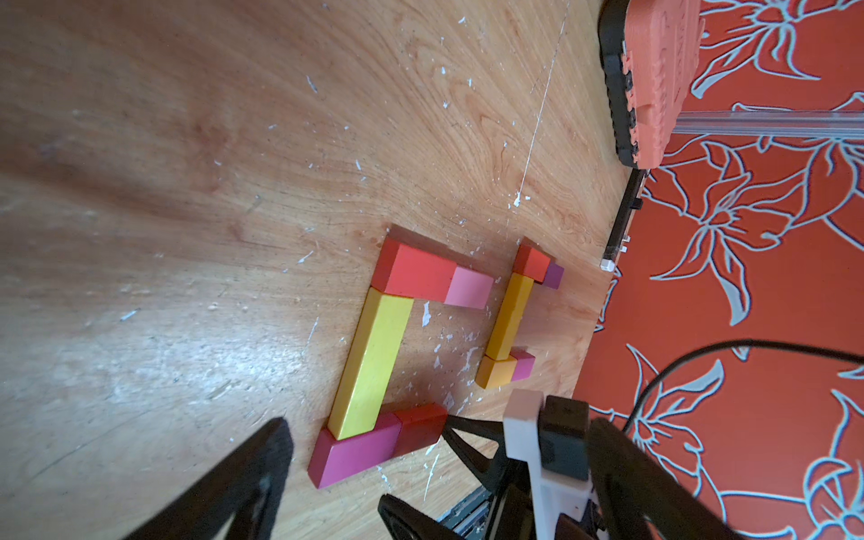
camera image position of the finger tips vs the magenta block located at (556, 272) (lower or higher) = lower
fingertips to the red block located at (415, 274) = 11.0 cm
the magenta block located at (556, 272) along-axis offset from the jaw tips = 27.4 cm
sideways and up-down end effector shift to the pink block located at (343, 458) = left: 5.9 cm, down: 10.2 cm
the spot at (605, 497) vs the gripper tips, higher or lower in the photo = lower
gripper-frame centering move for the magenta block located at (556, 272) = right: 15.2 cm, down: 9.7 cm
